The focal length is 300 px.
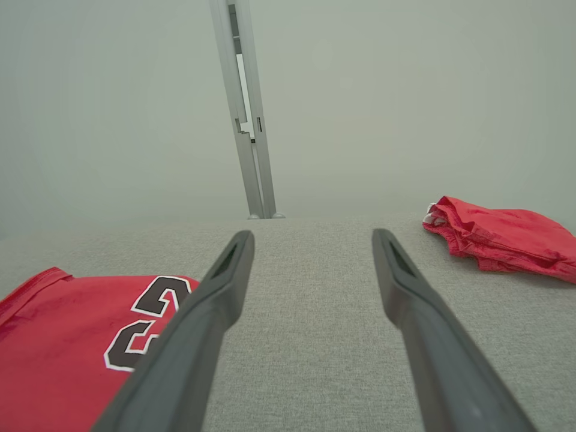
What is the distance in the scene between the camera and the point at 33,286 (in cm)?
28.3

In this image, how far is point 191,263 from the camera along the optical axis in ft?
1.299

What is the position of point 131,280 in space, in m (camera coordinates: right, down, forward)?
(-0.152, 0.063, 0.293)

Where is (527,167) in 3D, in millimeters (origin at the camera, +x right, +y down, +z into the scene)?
(592, -121, 692)

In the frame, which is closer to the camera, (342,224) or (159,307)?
(159,307)

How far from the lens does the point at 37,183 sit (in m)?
0.888

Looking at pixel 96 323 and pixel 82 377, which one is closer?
pixel 82 377

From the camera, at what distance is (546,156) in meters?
0.676

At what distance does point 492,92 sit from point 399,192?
0.998 ft

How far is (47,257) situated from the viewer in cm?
46.3

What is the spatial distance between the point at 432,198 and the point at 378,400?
2.149ft

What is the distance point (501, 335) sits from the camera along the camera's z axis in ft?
0.799

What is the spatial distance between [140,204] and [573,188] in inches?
46.00

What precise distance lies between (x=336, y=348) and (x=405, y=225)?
24.7 cm

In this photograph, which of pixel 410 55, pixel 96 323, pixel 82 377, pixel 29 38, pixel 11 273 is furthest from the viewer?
pixel 29 38

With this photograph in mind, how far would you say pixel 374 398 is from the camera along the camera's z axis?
213mm

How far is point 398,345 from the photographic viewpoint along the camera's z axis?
9.76 inches
